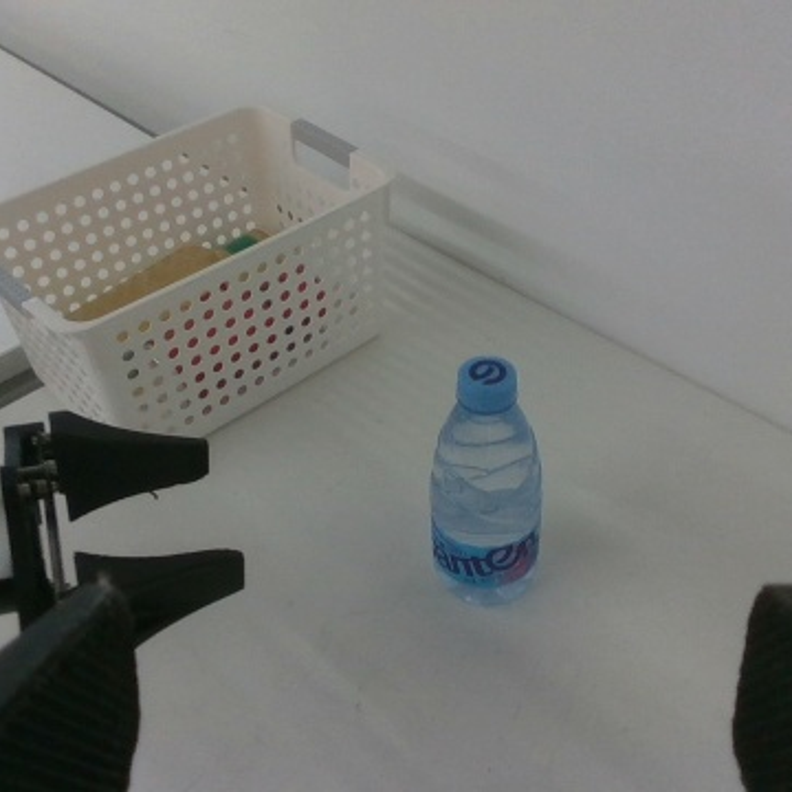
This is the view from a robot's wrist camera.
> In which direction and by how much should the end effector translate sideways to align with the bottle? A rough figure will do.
45mm to the right
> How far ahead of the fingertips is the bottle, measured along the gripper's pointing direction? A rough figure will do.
379mm
